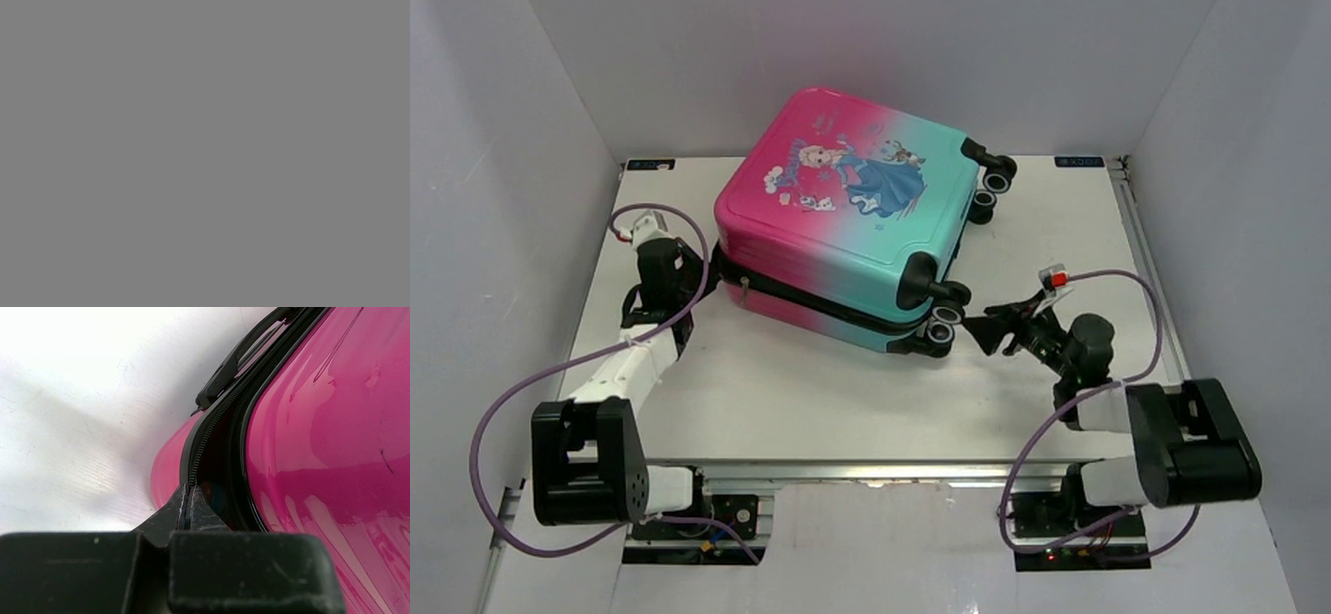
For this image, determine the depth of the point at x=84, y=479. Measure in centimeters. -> 22.9 centimeters.
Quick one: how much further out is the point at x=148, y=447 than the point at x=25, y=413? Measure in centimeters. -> 5.3 centimeters.
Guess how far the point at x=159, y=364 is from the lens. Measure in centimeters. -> 28.0 centimeters.
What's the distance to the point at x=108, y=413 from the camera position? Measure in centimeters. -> 24.6 centimeters.
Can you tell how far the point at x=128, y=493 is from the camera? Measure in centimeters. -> 24.9 centimeters.
